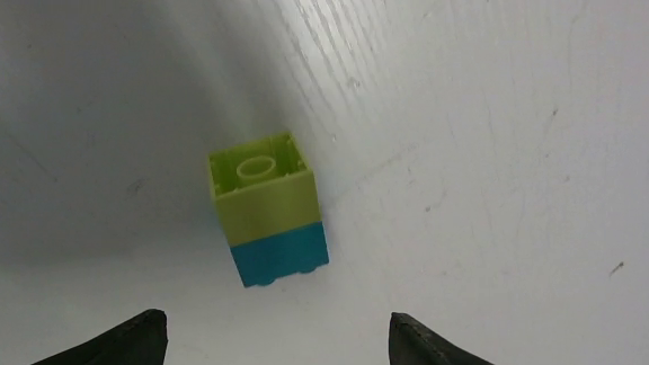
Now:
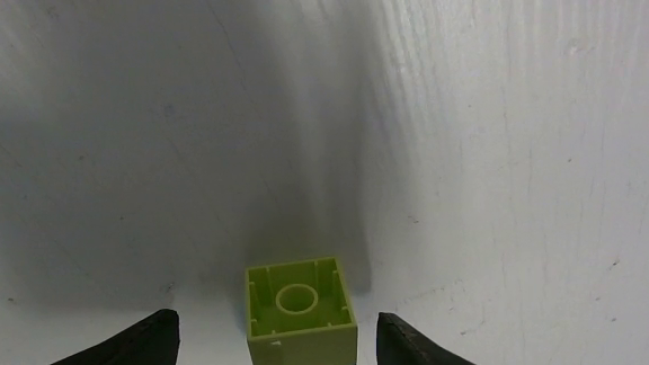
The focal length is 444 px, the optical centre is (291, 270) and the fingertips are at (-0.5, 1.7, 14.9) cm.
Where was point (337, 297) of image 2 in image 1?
[293, 158]
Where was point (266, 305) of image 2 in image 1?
[227, 175]
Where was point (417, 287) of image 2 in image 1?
[373, 159]
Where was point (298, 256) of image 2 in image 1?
[253, 136]
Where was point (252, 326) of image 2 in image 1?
[216, 191]
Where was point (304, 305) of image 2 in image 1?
[263, 169]
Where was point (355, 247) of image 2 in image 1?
[306, 119]
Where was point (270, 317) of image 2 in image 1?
[232, 181]
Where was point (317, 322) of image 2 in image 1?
[276, 177]
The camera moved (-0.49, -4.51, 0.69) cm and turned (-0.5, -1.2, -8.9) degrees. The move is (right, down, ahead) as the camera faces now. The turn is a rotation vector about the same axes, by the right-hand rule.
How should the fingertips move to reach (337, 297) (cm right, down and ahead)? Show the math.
In image 1: (293, 158)
Lens distortion: small
Corrected for the turn = (293, 158) rotated by (0.5, 1.2, 8.9) degrees = (320, 156)
Shift in y = 156 - 297 = -141 px
Pixels from centre = 156 - 270 = -114 px
Depth = (focal length * move down - pixels from centre * move ahead) / shift = (444 * (-4.51) - (-114) * 0.69) / (-141) = (-2002.44 - (-78.66)) / (-141) = -1923.78 / (-141) = 13.6 cm
Right of the camera = (x - centre x) * depth / focal length = (337 - 291) * 13.6 / 444 = 1.4 cm
Down from the camera = (y - centre y) * depth / focal length = (297 - 270) * 13.6 / 444 = 0.8 cm
Offset = (right, down, depth) - fingertips = (1.4, 0.8, 13.6) - (-0.5, 1.7, 14.9) = (1.9, -0.9, -1.3) cm
Would closing now pinch that exact spot? maybe
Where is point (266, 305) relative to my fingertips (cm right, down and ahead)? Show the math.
In image 1: (227, 175)
Lens distortion: small
Corrected for the turn = (227, 175) rotated by (0.5, 1.2, 8.9) degrees = (252, 163)
Shift in y = 163 - 305 = -142 px
Pixels from centre = 163 - 270 = -107 px
Depth = (focal length * move down - pixels from centre * move ahead) / shift = (444 * (-4.51) - (-107) * 0.69) / (-142) = (-2002.44 - (-73.83)) / (-142) = -1928.61 / (-142) = 13.6 cm
Right of the camera = (x - centre x) * depth / focal length = (266 - 291) * 13.6 / 444 = -0.8 cm
Down from the camera = (y - centre y) * depth / focal length = (305 - 270) * 13.6 / 444 = 1.1 cm
Offset = (right, down, depth) - fingertips = (-0.8, 1.1, 13.6) - (-0.5, 1.7, 14.9) = (-0.3, -0.6, -1.3) cm
Would closing now pinch that exact spot? maybe
